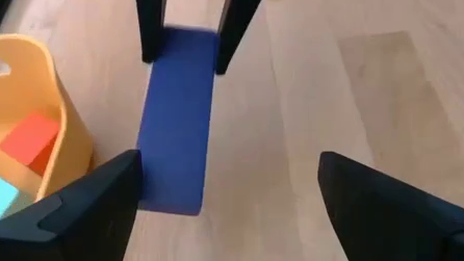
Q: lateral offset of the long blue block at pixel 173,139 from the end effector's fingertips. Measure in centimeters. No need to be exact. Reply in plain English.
The lateral move that lines the hand up with the long blue block at pixel 173,139 is 2 cm to the left.
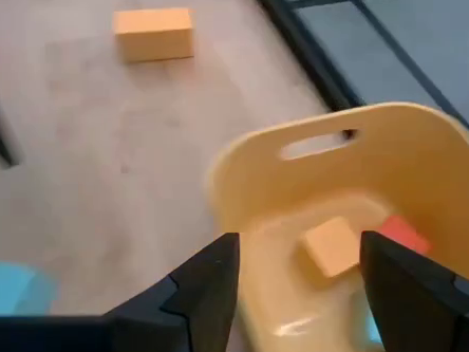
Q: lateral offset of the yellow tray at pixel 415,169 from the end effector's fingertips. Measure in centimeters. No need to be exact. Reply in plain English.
The lateral move that lines the hand up with the yellow tray at pixel 415,169 is 8 cm to the right.
